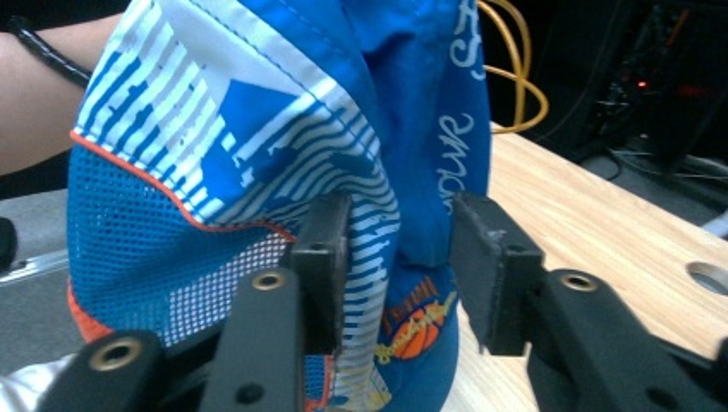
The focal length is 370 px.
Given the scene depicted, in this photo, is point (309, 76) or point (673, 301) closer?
point (309, 76)

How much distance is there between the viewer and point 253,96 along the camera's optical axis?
0.325 ft

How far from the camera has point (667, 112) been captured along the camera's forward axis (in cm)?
159.9

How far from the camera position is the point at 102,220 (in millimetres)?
119

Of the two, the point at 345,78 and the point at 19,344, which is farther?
the point at 19,344

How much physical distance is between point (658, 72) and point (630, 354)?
219.5cm

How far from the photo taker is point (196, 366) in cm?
6.5

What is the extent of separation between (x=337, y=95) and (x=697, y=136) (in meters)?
1.79

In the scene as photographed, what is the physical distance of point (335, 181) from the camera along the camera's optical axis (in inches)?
3.83

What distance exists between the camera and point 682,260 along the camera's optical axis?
42.9 centimetres

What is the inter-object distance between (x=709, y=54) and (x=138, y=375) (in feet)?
6.45

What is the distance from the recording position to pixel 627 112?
5.725 feet

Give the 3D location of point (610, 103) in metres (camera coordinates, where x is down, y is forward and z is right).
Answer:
(-0.462, 1.656, 1.111)

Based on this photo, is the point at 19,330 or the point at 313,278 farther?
the point at 19,330

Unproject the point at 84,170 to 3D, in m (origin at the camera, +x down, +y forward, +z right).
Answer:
(-0.011, 0.114, -0.086)

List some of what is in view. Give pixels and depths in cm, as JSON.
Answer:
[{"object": "garment", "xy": [258, 129], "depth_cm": 10.1}]

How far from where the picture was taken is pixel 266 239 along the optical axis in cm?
11.1

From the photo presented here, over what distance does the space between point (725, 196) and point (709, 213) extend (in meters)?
0.19
